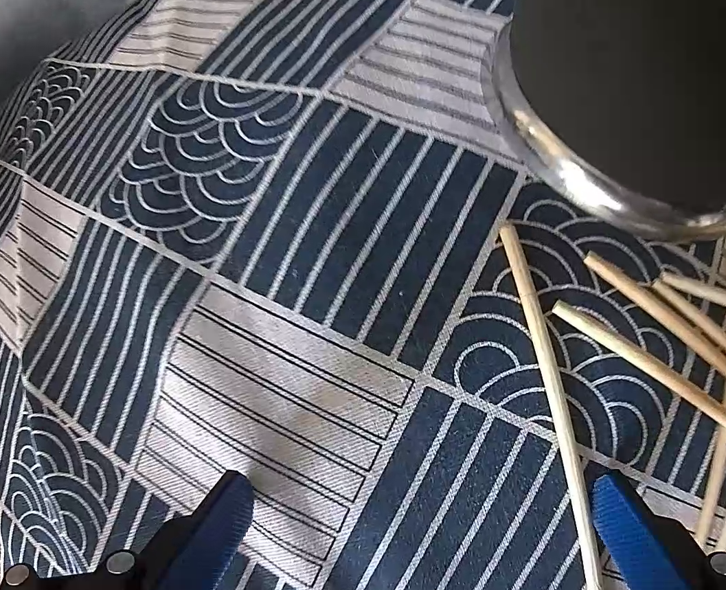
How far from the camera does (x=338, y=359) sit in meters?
0.124

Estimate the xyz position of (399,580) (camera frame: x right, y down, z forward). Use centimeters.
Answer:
(0.8, 8.3, 10.4)

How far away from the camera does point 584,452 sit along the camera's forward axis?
0.345ft

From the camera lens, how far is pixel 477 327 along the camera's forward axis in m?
0.120

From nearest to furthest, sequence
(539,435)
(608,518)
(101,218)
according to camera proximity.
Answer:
(608,518)
(539,435)
(101,218)

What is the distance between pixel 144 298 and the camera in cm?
14.1

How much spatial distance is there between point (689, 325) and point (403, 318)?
94mm

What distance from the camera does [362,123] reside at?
0.477 feet

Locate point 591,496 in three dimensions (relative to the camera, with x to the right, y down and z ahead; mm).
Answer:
(66, 58, 101)

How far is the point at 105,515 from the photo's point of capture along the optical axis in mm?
123

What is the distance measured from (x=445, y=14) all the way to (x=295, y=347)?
154 mm

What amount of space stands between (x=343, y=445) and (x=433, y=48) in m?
0.153

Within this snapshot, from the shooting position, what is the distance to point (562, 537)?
3.92 inches

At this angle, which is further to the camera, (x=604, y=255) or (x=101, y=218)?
(x=101, y=218)

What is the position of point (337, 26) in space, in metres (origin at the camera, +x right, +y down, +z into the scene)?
(-0.016, -0.121, 0.163)

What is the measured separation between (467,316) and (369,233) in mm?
40

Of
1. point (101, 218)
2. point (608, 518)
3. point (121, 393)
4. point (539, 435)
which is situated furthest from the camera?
point (101, 218)

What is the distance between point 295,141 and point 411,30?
72 millimetres

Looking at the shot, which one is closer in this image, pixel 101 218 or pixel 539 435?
pixel 539 435

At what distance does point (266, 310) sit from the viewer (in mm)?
132

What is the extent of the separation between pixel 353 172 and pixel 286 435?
0.286 ft

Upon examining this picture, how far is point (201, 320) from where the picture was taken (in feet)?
0.443
